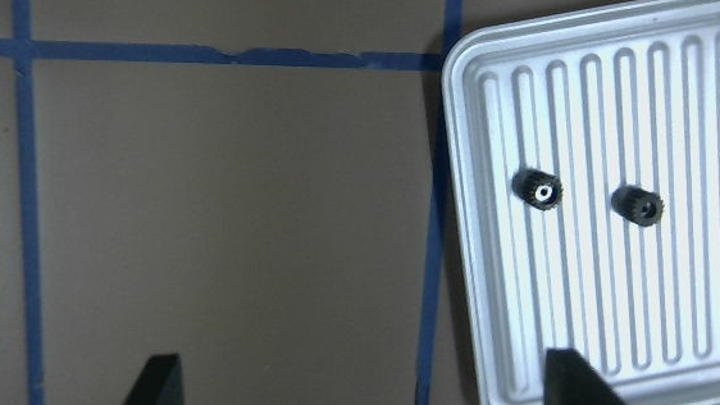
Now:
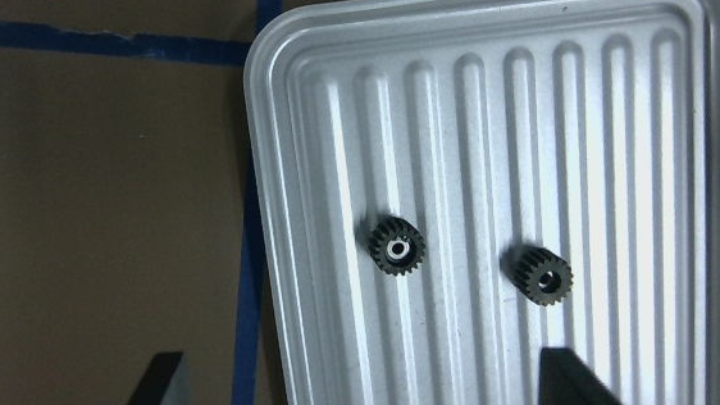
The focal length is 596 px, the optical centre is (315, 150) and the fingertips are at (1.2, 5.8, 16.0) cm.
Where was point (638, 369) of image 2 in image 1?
[708, 274]
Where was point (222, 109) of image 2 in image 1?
[420, 101]
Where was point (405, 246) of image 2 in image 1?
[548, 190]
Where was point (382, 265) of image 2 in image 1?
[534, 204]
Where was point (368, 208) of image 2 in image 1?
[520, 165]
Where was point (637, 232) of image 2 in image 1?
[707, 173]
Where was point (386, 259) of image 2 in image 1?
[536, 200]
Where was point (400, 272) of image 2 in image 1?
[546, 208]
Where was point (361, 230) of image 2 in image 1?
[516, 180]
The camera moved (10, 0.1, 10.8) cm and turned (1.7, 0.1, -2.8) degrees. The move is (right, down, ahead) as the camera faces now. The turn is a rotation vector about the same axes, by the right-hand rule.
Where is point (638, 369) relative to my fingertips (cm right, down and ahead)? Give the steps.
In image 1: (708, 274)
Lens distortion: small
Corrected for the turn = (708, 274) rotated by (-1.7, -0.1, 2.8) degrees = (702, 312)
Shift in x = 702 - 638 = 64 px
Pixels from centre = 702 - 315 = 387 px
Depth = (focal length * move right - pixels from centre * move ahead) / shift = (596 * 10 - 387 * 10.8) / 64 = (5960 - 4179.6) / 64 = 1780.4 / 64 = 27.8 cm
Right of the camera = (x - centre x) * depth / focal length = (638 - 315) * 27.8 / 596 = 15.1 cm
Down from the camera = (y - centre y) * depth / focal length = (369 - 150) * 27.8 / 596 = 10.2 cm
From the fingertips = (right, down, depth) - fingertips = (15.1, 10.2, 27.8) - (1.2, 5.8, 16.0) = (13.9, 4.4, 11.8) cm
Between the fingers? no
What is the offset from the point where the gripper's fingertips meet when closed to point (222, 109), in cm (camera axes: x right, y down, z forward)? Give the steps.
In image 1: (420, 101)
Lens distortion: small
Corrected for the turn = (420, 101) rotated by (-1.7, -0.1, 2.8) degrees = (421, 124)
Shift in x = 421 - 222 = 199 px
Pixels from centre = 421 - 315 = 106 px
Depth = (focal length * move right - pixels from centre * move ahead) / shift = (596 * 10 - 106 * 10.8) / 199 = (5960 - 1144.8) / 199 = 4815.2 / 199 = 24.2 cm
Right of the camera = (x - centre x) * depth / focal length = (222 - 315) * 24.2 / 596 = -3.8 cm
Down from the camera = (y - centre y) * depth / focal length = (109 - 150) * 24.2 / 596 = -1.7 cm
From the fingertips = (right, down, depth) - fingertips = (-3.8, -1.7, 24.2) - (1.2, 5.8, 16.0) = (-5.0, -7.5, 8.2) cm
Between the fingers? no
